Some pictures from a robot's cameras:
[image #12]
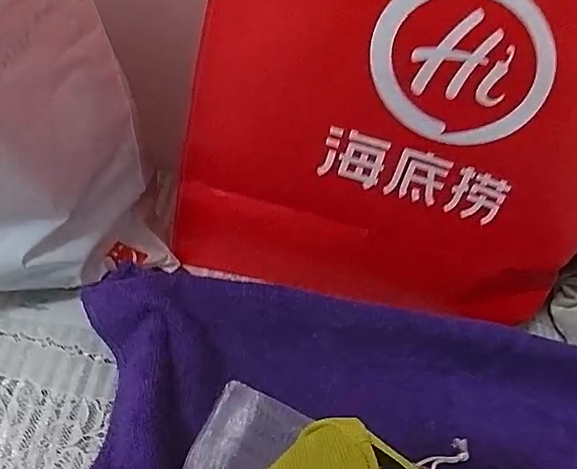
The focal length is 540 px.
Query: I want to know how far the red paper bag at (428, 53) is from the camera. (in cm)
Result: 22.7 cm
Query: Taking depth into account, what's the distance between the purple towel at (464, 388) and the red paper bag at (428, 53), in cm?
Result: 17.0 cm
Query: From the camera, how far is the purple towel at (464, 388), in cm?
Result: 26.6 cm
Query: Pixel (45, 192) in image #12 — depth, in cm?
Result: 21.8 cm
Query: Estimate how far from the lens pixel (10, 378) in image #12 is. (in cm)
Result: 21.2 cm
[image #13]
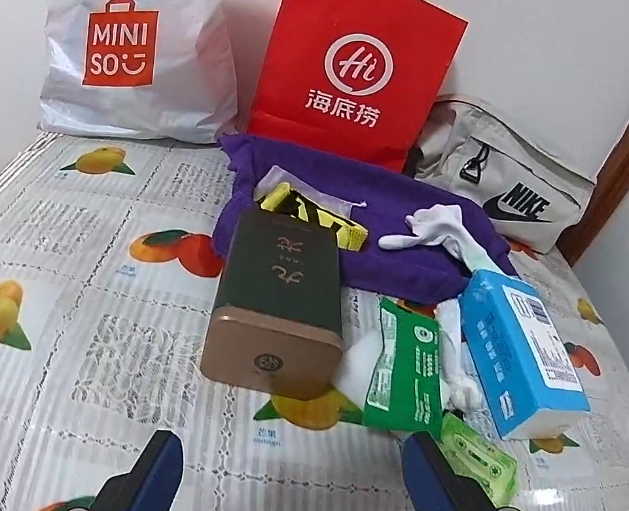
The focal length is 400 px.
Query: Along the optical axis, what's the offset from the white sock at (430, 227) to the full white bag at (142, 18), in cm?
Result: -10.3 cm
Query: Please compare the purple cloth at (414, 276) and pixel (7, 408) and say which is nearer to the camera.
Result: Pixel (7, 408)
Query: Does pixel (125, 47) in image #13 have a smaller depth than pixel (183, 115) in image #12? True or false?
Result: False
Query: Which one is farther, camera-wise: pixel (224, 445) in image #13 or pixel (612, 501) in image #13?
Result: Pixel (612, 501) in image #13
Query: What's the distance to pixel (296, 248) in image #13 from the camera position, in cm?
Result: 28.3 cm
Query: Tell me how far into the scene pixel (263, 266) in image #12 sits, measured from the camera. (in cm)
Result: 29.8 cm
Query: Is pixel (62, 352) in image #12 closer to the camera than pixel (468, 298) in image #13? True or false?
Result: True
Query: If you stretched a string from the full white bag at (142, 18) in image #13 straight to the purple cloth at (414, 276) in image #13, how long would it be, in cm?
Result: 38.2 cm
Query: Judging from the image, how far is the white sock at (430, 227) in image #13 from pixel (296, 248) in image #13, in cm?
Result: 21.7 cm
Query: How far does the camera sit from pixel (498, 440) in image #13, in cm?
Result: 29.0 cm
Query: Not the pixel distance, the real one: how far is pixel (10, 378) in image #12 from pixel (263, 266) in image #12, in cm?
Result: 14.6 cm
